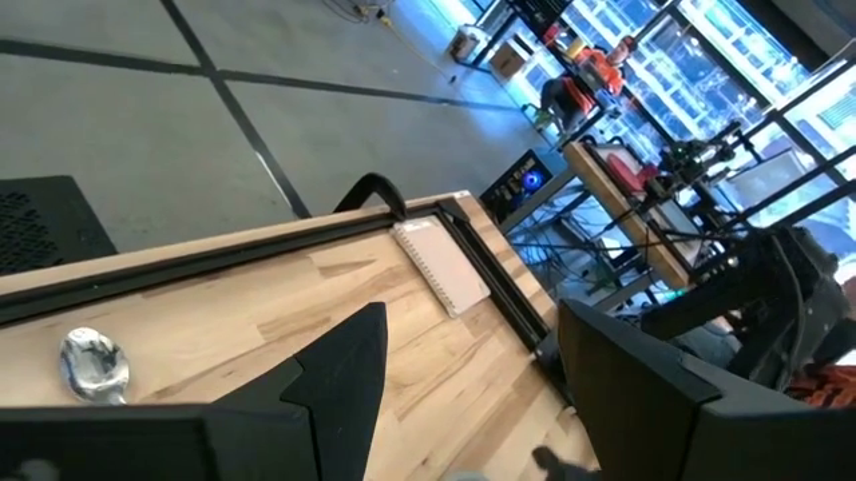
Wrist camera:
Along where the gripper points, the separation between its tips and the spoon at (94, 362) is 193 mm.
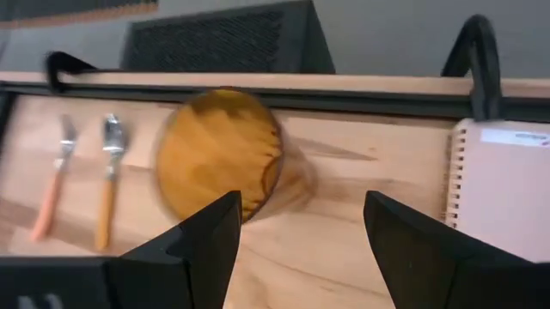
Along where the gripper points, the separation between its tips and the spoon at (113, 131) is 293 mm.
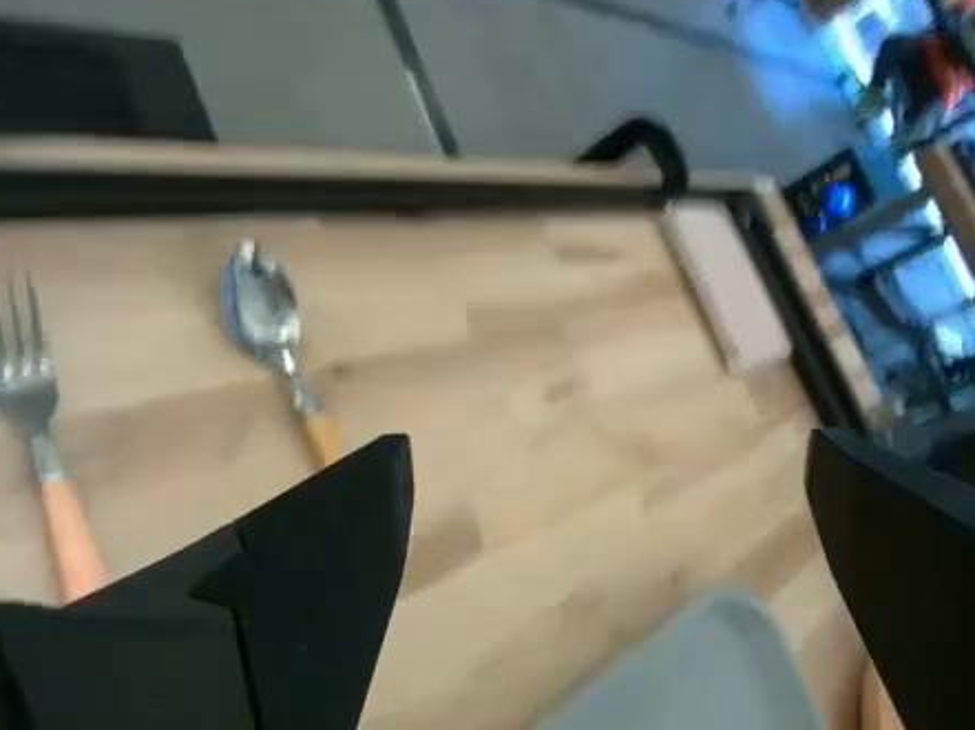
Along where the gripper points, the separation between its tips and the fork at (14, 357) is 186 mm.
